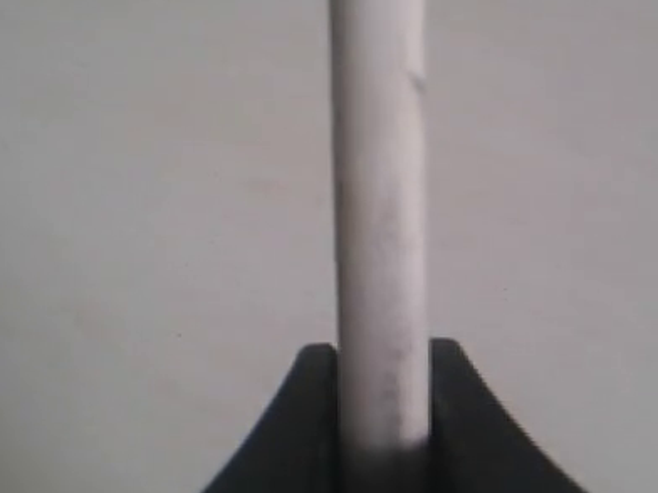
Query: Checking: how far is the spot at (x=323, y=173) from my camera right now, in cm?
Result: 27.9 centimetres
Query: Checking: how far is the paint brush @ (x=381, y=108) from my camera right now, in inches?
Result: 3.2 inches
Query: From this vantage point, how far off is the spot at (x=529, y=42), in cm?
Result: 31.5 centimetres
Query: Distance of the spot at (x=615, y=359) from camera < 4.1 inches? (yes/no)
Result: no
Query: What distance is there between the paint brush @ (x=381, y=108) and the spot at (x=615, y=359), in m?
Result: 0.184 metres
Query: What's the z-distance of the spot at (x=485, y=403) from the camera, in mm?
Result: 98 millimetres
